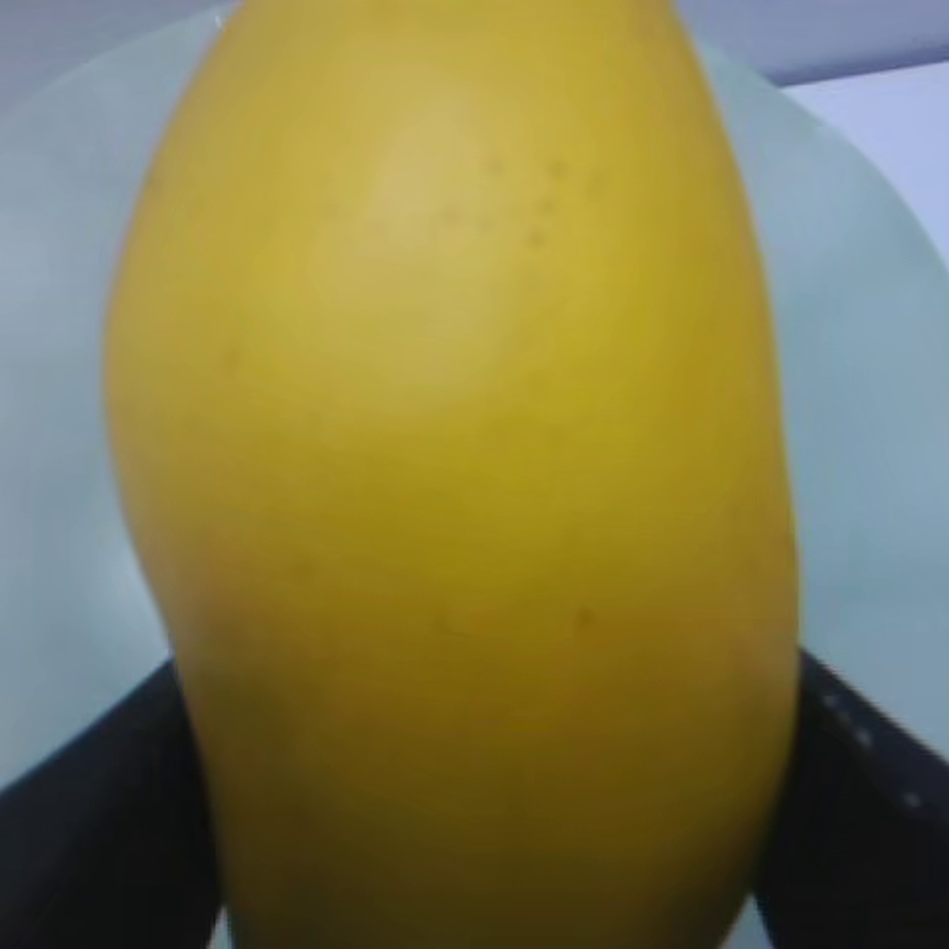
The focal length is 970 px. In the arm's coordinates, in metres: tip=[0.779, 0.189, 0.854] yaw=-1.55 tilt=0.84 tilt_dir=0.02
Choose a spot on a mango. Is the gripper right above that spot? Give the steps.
Mango: at (451, 477)
Going straight down, the gripper lands at: (491, 726)
Error right in the image: about -0.004 m
Error up in the image: about 0.008 m
Image right, in the arm's axes = (cos(yaw), sin(yaw)) = (cos(-1.55), sin(-1.55)) = (0.021, -1.000)
Image up, in the arm's axes = (-sin(yaw), cos(yaw)) = (1.000, 0.021)
Move = error right * image right + error up * image up = -0.004 * (0.021, -1.000) + 0.008 * (1.000, 0.021) = (0.008, 0.004) m
Goal = tip + move = (0.779, 0.189) + (0.008, 0.004) = (0.787, 0.193) m
Length of the move = sqrt(0.008^2 + 0.004^2) = 0.009 m
Lined up (within 0.02 m)? 0.009 < 0.02, so yes
